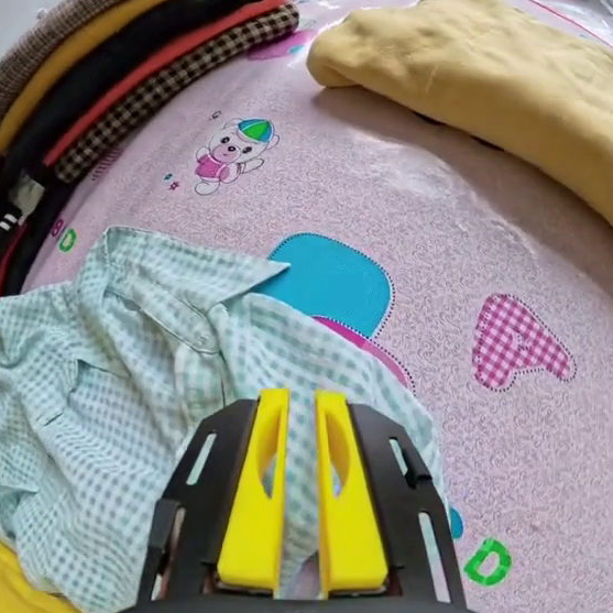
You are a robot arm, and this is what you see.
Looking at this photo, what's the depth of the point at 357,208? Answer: 12.3 inches
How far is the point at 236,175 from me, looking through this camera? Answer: 15.0 inches
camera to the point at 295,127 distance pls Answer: 15.3 inches
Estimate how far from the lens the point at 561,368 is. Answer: 8.2 inches
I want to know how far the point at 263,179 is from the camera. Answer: 14.3 inches
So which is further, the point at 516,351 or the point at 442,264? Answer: the point at 442,264
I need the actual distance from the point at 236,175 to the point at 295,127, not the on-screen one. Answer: 4.0 inches
